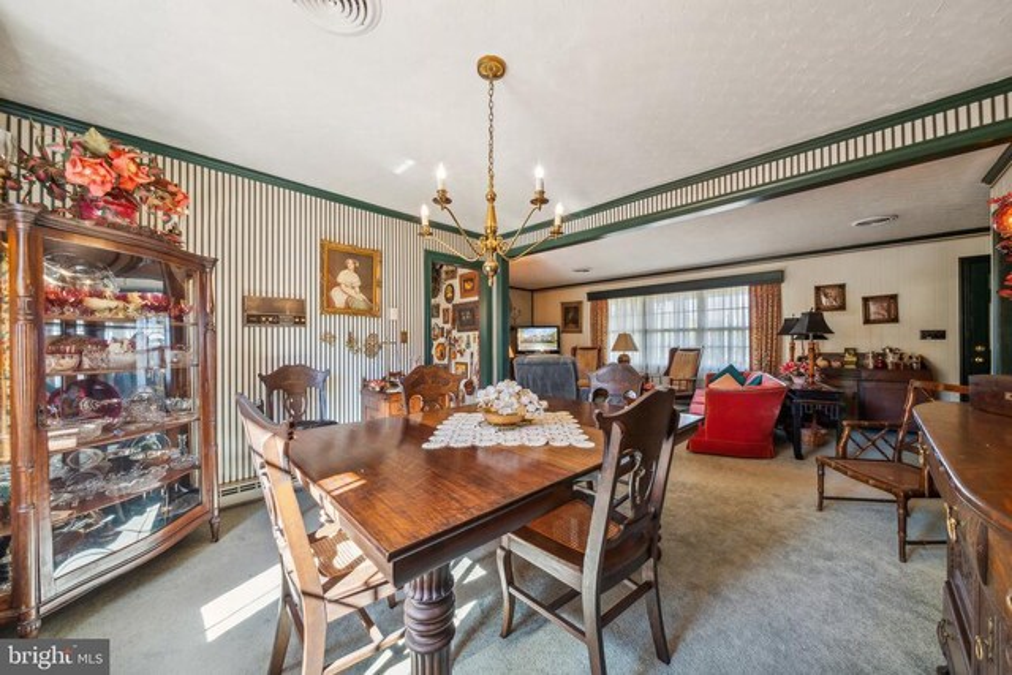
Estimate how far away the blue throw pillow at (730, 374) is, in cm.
395.9
